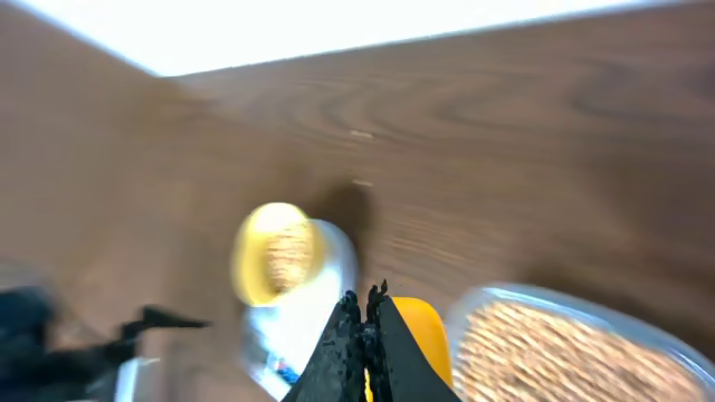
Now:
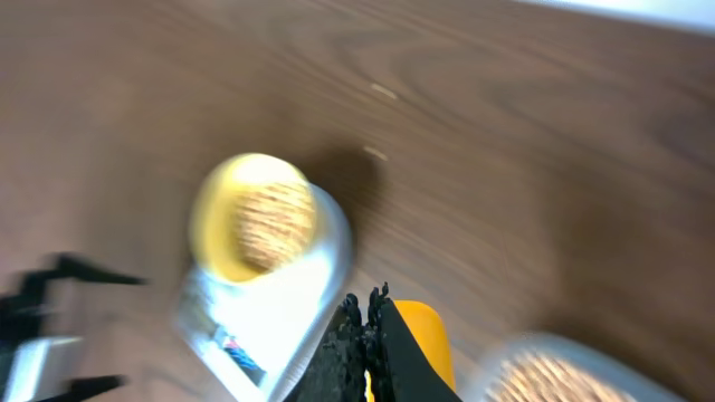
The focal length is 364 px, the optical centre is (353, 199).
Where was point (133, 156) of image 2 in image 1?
[196, 237]
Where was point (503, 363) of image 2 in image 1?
[467, 317]
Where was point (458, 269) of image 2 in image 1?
[442, 258]
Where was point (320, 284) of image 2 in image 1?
[333, 295]
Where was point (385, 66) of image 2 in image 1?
[360, 115]
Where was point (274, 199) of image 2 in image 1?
[290, 237]
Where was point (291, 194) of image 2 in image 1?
[302, 230]
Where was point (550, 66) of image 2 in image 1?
[478, 76]
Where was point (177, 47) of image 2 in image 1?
[216, 147]
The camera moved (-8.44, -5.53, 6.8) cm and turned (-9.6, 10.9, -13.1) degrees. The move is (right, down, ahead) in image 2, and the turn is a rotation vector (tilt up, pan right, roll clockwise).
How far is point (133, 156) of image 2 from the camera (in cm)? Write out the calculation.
In image 1: (196, 237)
Lens distortion: small
With the camera's turn undone = (196, 237) rotated by (9.6, -10.9, 13.1) degrees = (107, 128)
Disparity in y = 128 - 156 = -28 px
Pixels from centre = 128 - 199 = -71 px
Depth = (focal length × move down - pixels from centre × move ahead) / disparity = (364 × (-5.53) - (-71) × 6.8) / (-28) = (-2012.92 - (-482.8)) / (-28) = -1530.12 / (-28) = 54.6 cm
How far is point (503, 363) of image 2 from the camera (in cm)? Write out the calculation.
In image 1: (467, 317)
Lens distortion: small
With the camera's turn undone = (467, 317) rotated by (9.6, -10.9, 13.1) degrees = (371, 263)
Disparity in x = 371 - 503 = -132 px
Pixels from centre = 371 - 353 = 18 px
Depth = (focal length × move right - pixels from centre × move ahead) / disparity = (364 × (-8.44) - 18 × 6.8) / (-132) = (-3072.16 - 122.4) / (-132) = -3194.56 / (-132) = 24.2 cm
